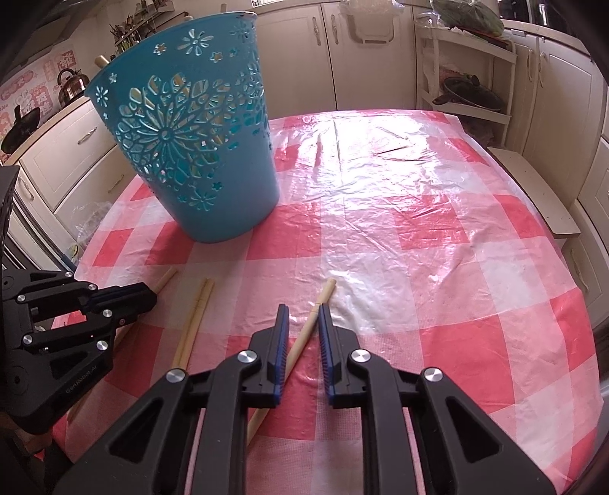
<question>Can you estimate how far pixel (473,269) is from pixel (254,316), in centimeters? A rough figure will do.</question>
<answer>15 cm.</answer>
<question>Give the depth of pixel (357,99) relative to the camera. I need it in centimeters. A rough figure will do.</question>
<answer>86 cm.</answer>
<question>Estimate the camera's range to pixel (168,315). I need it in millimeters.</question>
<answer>147 mm.</answer>
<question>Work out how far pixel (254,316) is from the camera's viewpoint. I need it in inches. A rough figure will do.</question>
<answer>5 in.</answer>
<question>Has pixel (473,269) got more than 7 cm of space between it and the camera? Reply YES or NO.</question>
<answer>YES.</answer>
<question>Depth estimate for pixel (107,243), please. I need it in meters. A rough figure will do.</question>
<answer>0.22 m.</answer>
